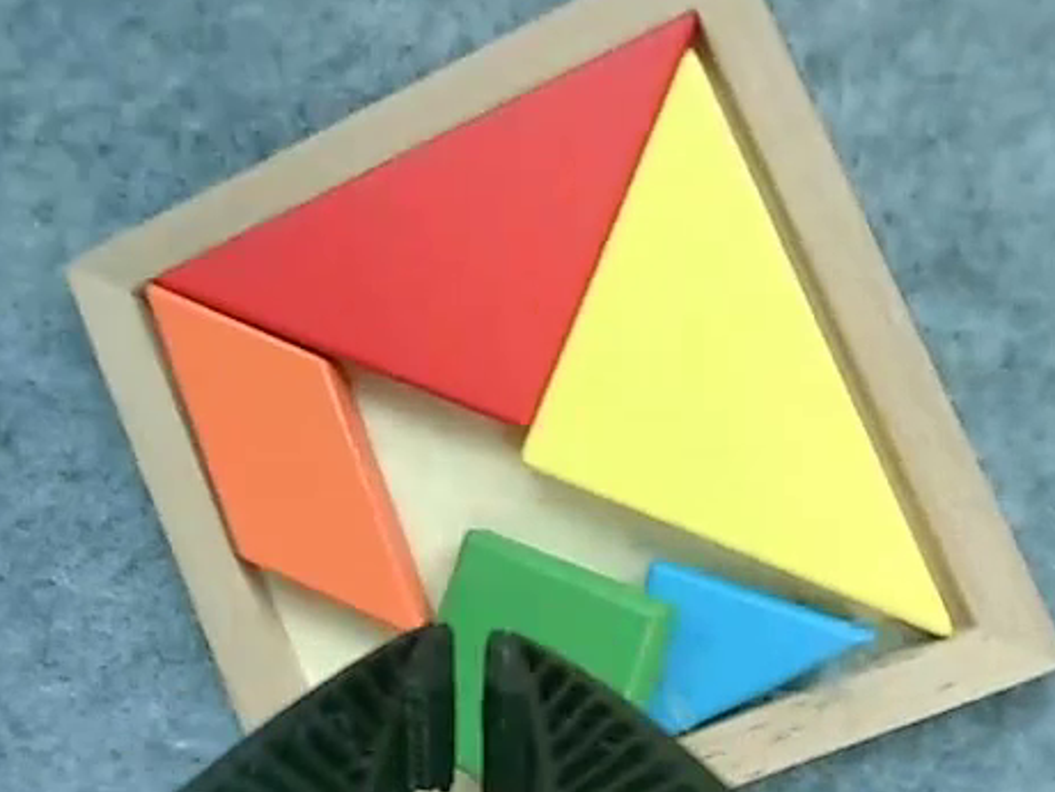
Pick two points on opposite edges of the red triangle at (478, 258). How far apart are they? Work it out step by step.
Physical span ≈ 4.4 cm
Opposite edges: (423, 145), (543, 388)
Apparent span = √((543 − 423)² + (388 − 145)²) = 271 px
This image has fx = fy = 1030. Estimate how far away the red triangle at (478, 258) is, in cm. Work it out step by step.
Distance = focal length × physical span / apparent span = 1030 × 4.4 / 271 = 16.7 cm
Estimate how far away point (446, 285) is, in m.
0.164
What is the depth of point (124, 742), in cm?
18.2
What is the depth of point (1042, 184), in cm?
15.7
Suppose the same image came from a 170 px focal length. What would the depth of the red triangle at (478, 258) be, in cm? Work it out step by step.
Distance = focal length × physical span / apparent span = 170 × 4.4 / 271 = 2.8 cm
